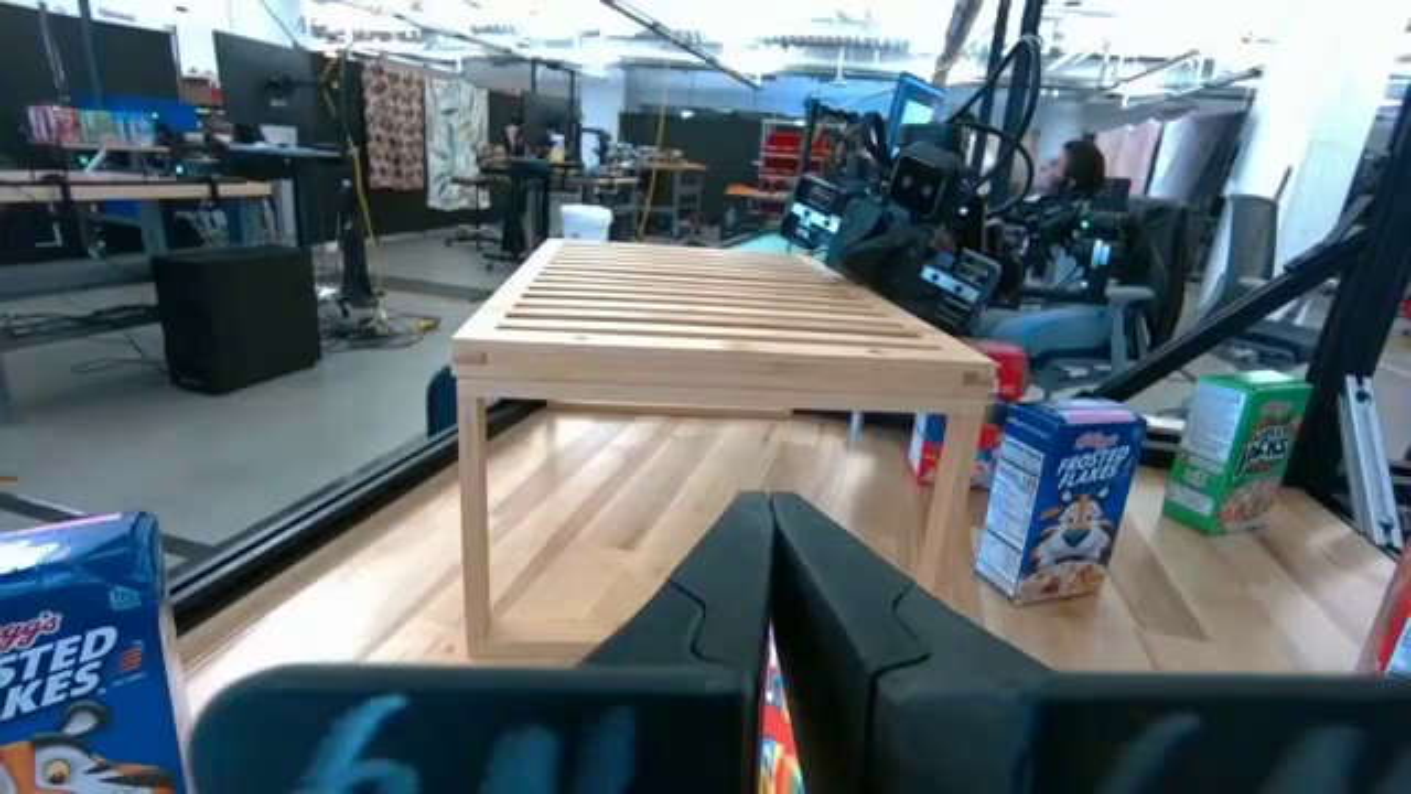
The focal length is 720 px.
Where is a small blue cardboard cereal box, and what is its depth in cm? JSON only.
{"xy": [1070, 448], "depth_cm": 41.0}
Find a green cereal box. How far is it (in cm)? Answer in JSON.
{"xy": [1246, 406], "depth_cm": 51.8}
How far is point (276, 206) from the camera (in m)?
3.816
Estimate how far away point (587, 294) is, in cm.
42.3
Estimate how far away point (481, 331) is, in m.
0.321
